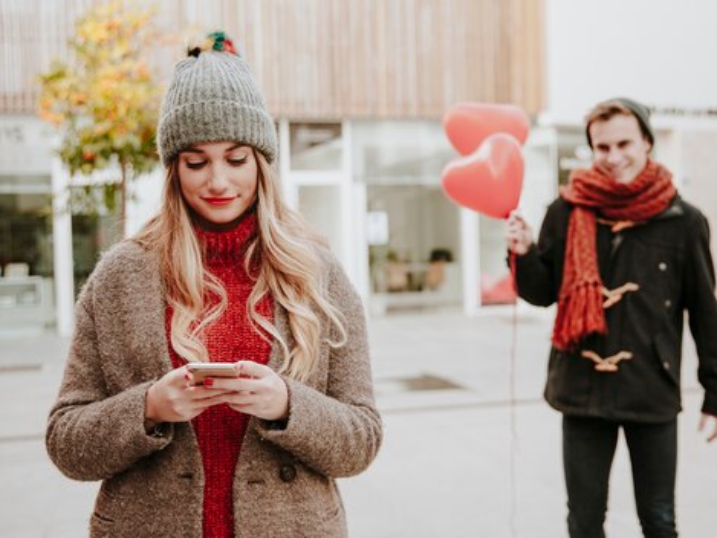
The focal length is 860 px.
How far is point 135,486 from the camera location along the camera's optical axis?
178 cm

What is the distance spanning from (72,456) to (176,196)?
580 mm

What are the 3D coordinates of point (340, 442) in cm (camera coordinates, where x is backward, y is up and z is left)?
(-178, -36, 4)

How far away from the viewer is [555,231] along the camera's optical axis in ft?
10.9

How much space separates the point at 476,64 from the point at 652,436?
14692 millimetres

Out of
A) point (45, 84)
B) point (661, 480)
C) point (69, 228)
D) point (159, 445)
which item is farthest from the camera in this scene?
point (69, 228)

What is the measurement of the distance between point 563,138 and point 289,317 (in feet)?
52.2

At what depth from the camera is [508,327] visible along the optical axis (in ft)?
49.4

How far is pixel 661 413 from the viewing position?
2973mm

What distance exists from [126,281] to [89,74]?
756 centimetres

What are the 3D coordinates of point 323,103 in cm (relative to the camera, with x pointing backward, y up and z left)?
(-1624, 312, 66)

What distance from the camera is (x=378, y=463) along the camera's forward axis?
6.10 meters

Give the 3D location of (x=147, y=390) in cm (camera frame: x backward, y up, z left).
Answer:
(-169, -24, 41)

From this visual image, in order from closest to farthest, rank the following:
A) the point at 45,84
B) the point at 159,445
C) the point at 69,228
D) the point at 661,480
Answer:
the point at 159,445 < the point at 661,480 < the point at 45,84 < the point at 69,228

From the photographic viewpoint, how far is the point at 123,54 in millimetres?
8785

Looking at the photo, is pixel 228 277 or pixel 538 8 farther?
pixel 538 8

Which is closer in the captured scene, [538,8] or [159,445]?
[159,445]

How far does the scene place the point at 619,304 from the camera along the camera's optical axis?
3.08m

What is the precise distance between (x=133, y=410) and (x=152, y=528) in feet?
0.85

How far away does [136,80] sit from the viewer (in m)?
8.80

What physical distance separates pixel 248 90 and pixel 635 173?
5.67 feet

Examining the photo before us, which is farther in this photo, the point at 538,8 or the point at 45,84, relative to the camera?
the point at 538,8

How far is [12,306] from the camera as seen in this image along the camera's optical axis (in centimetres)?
1515
